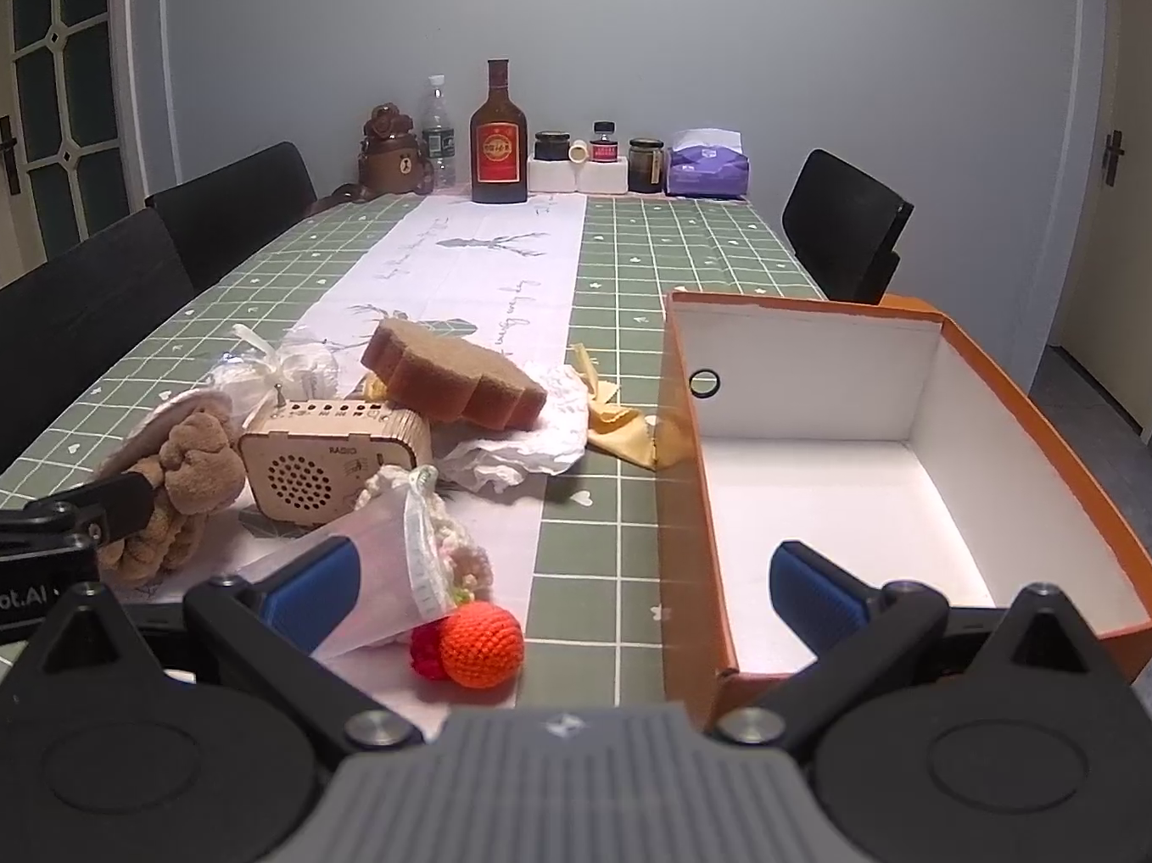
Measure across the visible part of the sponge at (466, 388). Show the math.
Real size ~ 12.5 cm
Opposite edges: (366, 347), (537, 417)
Size in pixels = sqrt((537 - 366)**2 + (417 - 347)**2) = 185 px
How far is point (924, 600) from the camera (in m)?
0.077
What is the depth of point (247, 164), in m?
0.920
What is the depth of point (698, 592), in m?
0.227
